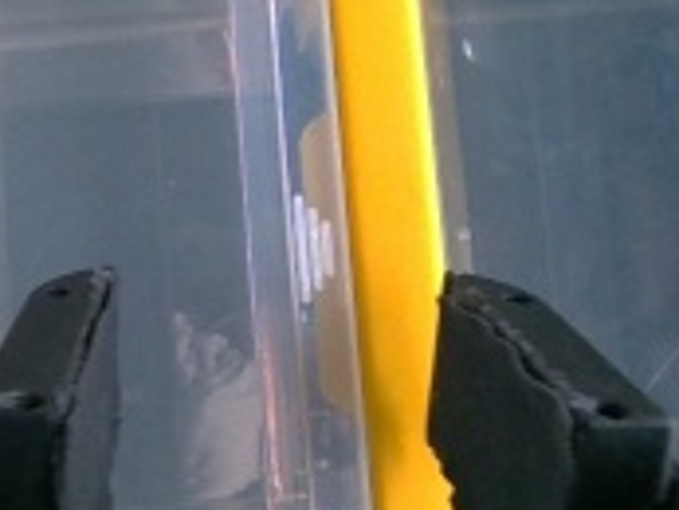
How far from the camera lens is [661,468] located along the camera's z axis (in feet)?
0.236

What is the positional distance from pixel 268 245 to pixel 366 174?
0.017 m

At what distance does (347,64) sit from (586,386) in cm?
5.8

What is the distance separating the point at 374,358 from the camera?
0.372 feet

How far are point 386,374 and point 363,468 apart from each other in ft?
0.041

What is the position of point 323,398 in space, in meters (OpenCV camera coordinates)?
(-0.002, 0.018, 0.109)

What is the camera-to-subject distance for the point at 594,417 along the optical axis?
7.1 centimetres

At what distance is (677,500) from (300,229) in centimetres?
5.5

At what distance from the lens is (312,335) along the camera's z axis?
0.109m

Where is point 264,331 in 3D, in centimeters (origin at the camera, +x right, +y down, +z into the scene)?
(-1.0, 1.0, 10.8)

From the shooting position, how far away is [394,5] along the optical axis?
11.8 cm

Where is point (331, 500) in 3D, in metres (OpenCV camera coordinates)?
(-0.001, 0.031, 0.108)

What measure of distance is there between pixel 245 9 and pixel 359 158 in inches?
0.98

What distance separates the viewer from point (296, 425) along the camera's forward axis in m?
0.108

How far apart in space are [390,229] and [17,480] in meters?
0.062

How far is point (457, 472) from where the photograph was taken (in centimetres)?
8.8

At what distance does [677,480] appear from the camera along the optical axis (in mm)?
72

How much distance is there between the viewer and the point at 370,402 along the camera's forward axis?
0.113 meters
